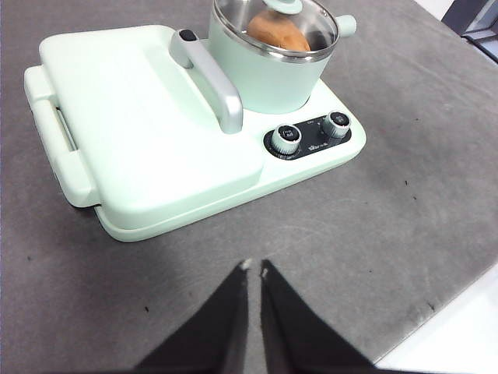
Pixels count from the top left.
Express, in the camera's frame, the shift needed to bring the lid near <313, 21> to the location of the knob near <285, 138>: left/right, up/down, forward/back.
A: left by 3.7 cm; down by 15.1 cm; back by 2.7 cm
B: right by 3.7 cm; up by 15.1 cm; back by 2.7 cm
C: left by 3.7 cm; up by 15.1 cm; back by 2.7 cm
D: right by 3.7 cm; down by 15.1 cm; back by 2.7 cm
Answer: A
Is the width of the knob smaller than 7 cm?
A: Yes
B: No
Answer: A
